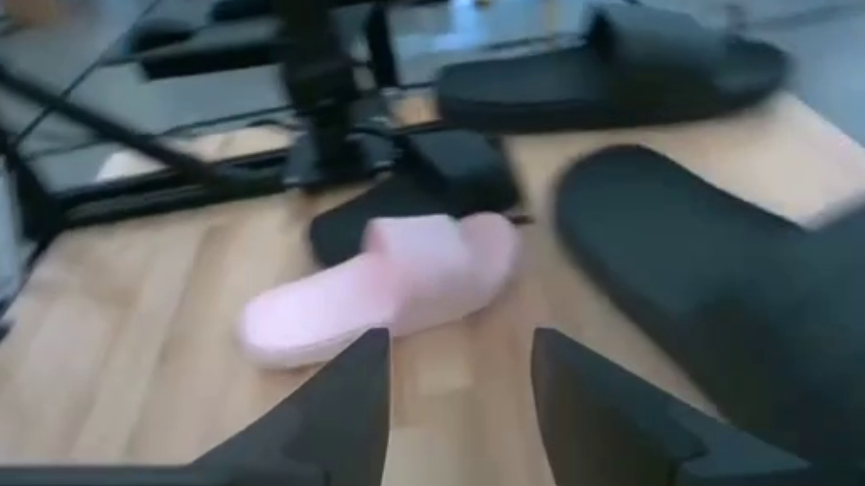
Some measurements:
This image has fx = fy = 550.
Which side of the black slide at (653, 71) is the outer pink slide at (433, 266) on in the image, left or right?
Left.
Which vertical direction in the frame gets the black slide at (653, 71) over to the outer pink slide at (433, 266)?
Down.
